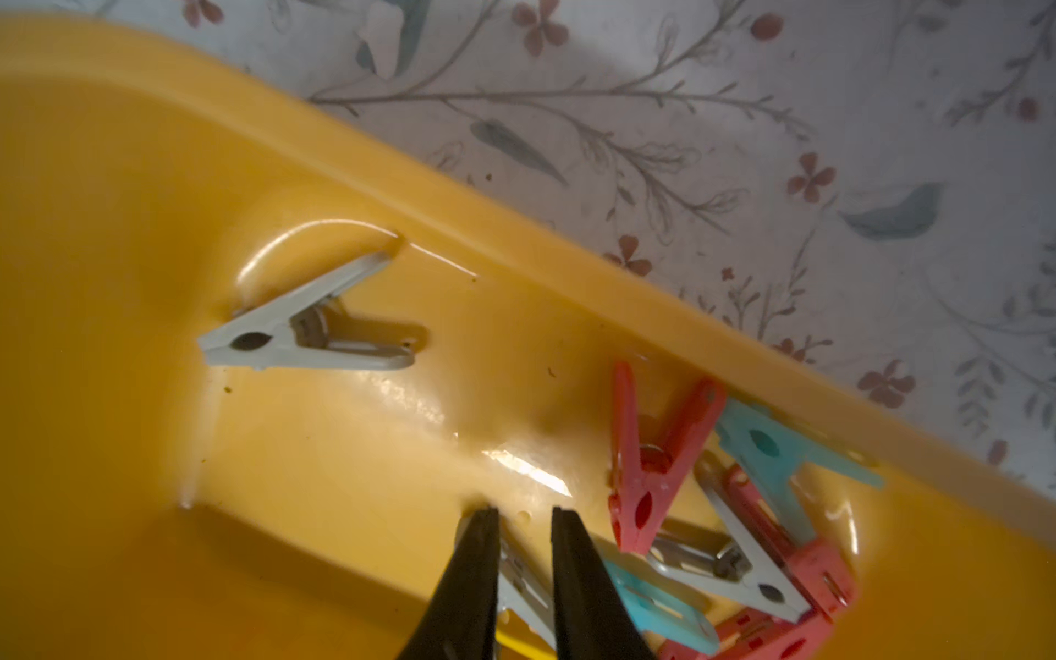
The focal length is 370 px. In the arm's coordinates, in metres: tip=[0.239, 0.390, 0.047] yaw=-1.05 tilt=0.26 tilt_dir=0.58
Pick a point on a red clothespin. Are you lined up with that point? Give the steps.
Red clothespin: at (650, 471)
Spot straight below the gripper: (527, 469)
Gap right in the image ≈ 0.037 m
Gap up in the image ≈ 0.006 m
Image right, in the arm's axes = (cos(yaw), sin(yaw)) = (cos(-1.05), sin(-1.05)) = (0.498, -0.867)
Image up, in the arm's axes = (-sin(yaw), cos(yaw)) = (0.867, 0.498)
Move = gap right * image right + gap up * image up = 0.037 * (0.498, -0.867) + 0.006 * (0.867, 0.498) = (0.024, -0.029) m
New position = tip + move = (0.239, 0.390) + (0.024, -0.029) = (0.263, 0.361) m
Length of the move = sqrt(0.024^2 + (-0.029)^2) = 0.038 m
Lined up (within 0.02 m)? 0.038 >= 0.02, so no
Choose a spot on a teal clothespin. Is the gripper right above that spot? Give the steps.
Teal clothespin: at (768, 447)
Spot straight below the gripper: (527, 469)
Gap right in the image ≈ 0.071 m
Gap up in the image ≈ 0.013 m
Image right, in the arm's axes = (cos(yaw), sin(yaw)) = (cos(-1.05), sin(-1.05)) = (0.498, -0.867)
Image up, in the arm's axes = (-sin(yaw), cos(yaw)) = (0.867, 0.498)
Move = gap right * image right + gap up * image up = 0.071 * (0.498, -0.867) + 0.013 * (0.867, 0.498) = (0.047, -0.055) m
New position = tip + move = (0.239, 0.390) + (0.047, -0.055) = (0.286, 0.335) m
Length of the move = sqrt(0.047^2 + (-0.055)^2) = 0.072 m
Lined up (within 0.02 m)? 0.072 >= 0.02, so no
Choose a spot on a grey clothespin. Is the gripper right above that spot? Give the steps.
Grey clothespin: at (276, 335)
Spot straight below the gripper: (527, 469)
Gap right in the image ≈ -0.069 m
Gap up in the image ≈ 0.045 m
Image right, in the arm's axes = (cos(yaw), sin(yaw)) = (cos(-1.05), sin(-1.05)) = (0.498, -0.867)
Image up, in the arm's axes = (-sin(yaw), cos(yaw)) = (0.867, 0.498)
Move = gap right * image right + gap up * image up = -0.069 * (0.498, -0.867) + 0.045 * (0.867, 0.498) = (0.005, 0.082) m
New position = tip + move = (0.239, 0.390) + (0.005, 0.082) = (0.244, 0.472) m
Length of the move = sqrt(0.005^2 + 0.082^2) = 0.082 m
Lined up (within 0.02 m)? 0.082 >= 0.02, so no
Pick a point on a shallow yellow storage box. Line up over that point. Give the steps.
Shallow yellow storage box: at (229, 512)
Spot straight below the gripper: (527, 469)
Gap right in the image ≈ -0.103 m
Gap up in the image ≈ -0.017 m
Image right, in the arm's axes = (cos(yaw), sin(yaw)) = (cos(-1.05), sin(-1.05)) = (0.498, -0.867)
Image up, in the arm's axes = (-sin(yaw), cos(yaw)) = (0.867, 0.498)
Move = gap right * image right + gap up * image up = -0.103 * (0.498, -0.867) + (-0.017) * (0.867, 0.498) = (-0.066, 0.081) m
New position = tip + move = (0.239, 0.390) + (-0.066, 0.081) = (0.173, 0.471) m
Length of the move = sqrt((-0.066)^2 + 0.081^2) = 0.104 m
Lined up already (within 0.02 m)? 0.104 >= 0.02, so no
